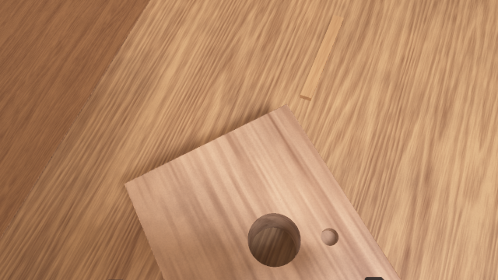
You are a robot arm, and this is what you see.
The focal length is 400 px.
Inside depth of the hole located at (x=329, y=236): 7mm
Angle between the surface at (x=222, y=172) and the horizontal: 0 deg
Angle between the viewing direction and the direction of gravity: 24 deg
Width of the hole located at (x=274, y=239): 31mm
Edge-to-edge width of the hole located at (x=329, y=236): 10mm
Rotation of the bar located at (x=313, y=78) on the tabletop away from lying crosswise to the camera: 67 deg
